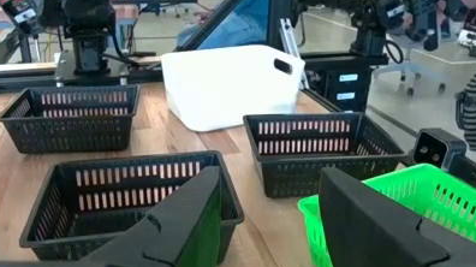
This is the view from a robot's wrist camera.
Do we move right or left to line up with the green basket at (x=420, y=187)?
Right
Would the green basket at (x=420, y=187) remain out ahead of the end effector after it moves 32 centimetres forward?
No
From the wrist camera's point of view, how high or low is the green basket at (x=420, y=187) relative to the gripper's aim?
12.7 centimetres down
